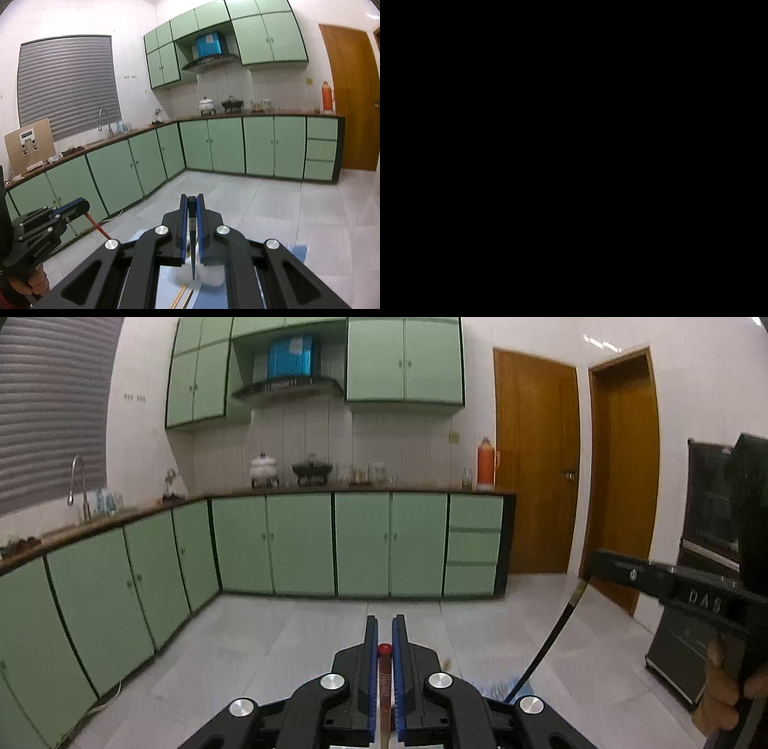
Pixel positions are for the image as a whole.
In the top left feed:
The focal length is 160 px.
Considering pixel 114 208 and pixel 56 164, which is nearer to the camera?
pixel 56 164

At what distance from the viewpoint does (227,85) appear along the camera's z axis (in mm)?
2176

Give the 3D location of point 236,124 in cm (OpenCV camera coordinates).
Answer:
(53.3, -34.3, 179.1)

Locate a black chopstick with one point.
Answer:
(192, 250)

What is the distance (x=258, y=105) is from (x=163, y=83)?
4.727 feet

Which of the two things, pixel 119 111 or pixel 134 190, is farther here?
pixel 119 111

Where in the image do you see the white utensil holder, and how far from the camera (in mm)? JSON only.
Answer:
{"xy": [212, 277], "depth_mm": 303}

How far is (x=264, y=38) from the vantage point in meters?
1.280

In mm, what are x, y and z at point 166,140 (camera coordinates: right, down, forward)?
(-314, -187, 2103)

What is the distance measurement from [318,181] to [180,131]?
1.950 m

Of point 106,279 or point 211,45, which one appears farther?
point 211,45

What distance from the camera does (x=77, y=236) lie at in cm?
118.7

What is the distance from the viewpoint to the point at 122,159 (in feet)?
5.122

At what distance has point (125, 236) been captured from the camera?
121.8 cm

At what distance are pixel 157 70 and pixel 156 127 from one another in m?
1.044

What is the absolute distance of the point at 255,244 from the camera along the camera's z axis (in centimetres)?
6.7

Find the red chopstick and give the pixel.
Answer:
(98,228)

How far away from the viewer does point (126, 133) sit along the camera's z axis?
174.4 cm

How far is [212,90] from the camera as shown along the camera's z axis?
7.718ft

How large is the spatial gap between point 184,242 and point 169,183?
6.944ft
